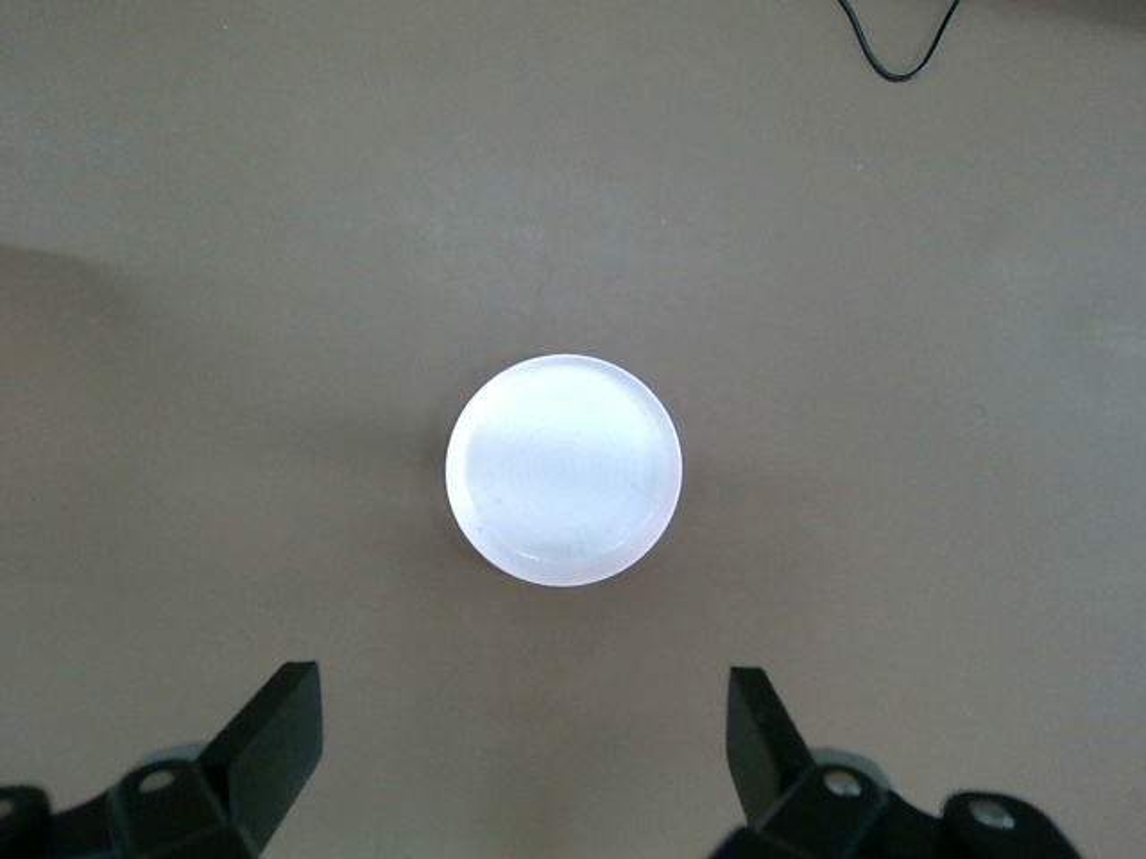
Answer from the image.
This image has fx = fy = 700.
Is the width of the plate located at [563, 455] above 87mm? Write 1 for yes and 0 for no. 1
